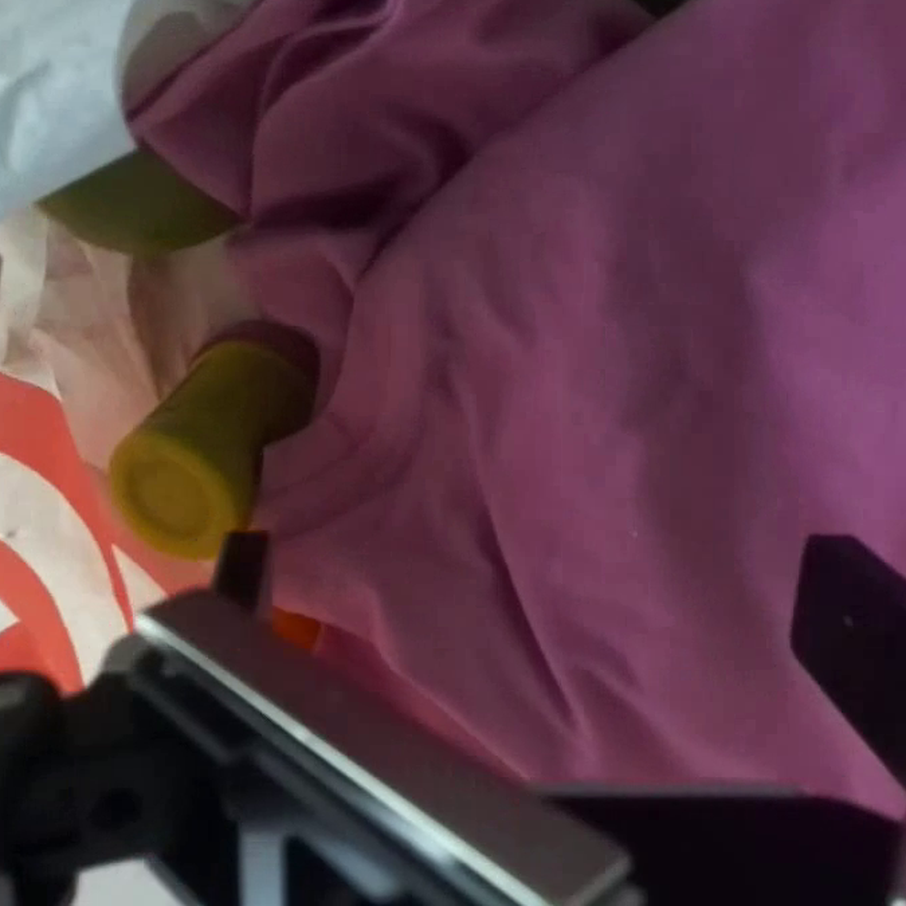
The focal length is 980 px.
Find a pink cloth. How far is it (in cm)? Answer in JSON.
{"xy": [785, 299], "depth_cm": 17.6}
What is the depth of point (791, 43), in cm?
17.1
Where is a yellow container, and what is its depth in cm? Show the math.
Location: (183, 465)
Endpoints: (145, 539), (278, 349)
Size in pixels = √((278 − 145)² + (539 − 349)²) = 232 px
Actual size ≈ 6.2 cm
Distance from the camera = focal length × actual size ÷ size in pixels = 980 × 6.2 ÷ 232 = 26.2 cm
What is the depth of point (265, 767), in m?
0.091
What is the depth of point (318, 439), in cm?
24.4
